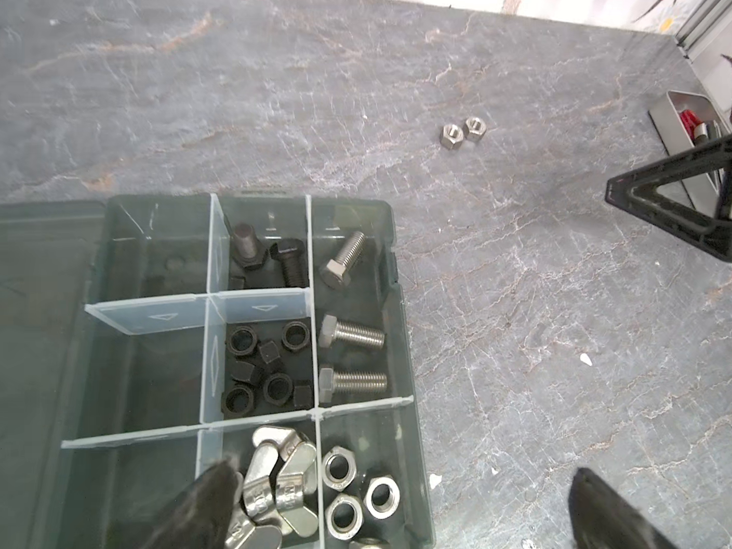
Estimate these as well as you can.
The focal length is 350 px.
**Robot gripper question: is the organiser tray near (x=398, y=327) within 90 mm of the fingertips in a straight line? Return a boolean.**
False

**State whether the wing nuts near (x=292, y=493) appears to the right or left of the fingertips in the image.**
Left.

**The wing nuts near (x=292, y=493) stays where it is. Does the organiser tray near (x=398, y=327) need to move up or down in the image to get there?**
Down.

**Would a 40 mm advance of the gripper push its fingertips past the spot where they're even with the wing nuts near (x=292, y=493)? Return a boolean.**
False

